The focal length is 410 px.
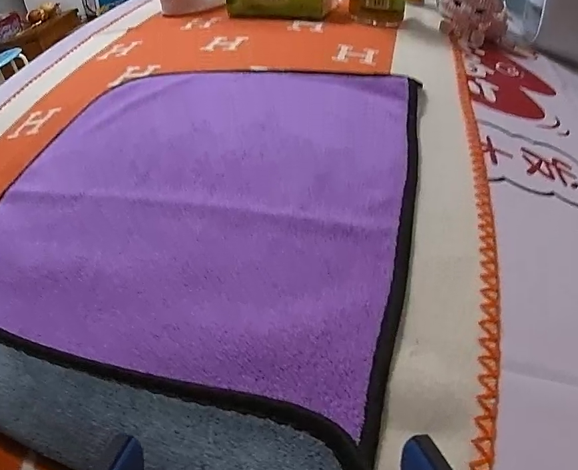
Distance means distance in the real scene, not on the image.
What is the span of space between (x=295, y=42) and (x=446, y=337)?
37.7cm

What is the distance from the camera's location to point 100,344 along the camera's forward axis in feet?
0.571

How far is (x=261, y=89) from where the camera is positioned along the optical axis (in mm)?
334

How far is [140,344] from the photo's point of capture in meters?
0.173

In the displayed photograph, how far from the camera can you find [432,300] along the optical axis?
0.633 feet

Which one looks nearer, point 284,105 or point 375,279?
point 375,279

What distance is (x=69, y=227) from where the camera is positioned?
23.4 cm

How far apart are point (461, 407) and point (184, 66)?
1.315 ft

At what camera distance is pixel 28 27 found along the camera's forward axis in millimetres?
1986

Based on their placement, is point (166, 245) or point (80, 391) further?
point (166, 245)

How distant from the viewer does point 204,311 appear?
0.185 metres

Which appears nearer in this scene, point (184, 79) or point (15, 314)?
point (15, 314)

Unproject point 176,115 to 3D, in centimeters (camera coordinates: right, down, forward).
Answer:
(-8.9, -10.1, 31.5)

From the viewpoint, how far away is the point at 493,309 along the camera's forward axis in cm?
18.9

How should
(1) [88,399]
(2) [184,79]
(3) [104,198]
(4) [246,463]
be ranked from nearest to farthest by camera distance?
(4) [246,463] → (1) [88,399] → (3) [104,198] → (2) [184,79]

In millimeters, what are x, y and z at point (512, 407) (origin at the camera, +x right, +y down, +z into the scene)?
(104, 72, 154)

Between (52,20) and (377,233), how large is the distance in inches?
107.12

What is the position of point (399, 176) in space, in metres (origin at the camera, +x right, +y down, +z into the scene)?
(0.069, -0.039, 0.252)

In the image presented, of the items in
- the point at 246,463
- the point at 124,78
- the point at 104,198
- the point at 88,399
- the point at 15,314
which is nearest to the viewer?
the point at 246,463

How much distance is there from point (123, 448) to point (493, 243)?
0.216 m

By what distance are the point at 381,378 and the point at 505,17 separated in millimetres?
536

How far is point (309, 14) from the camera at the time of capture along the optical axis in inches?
19.38

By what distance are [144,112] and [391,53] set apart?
266 millimetres
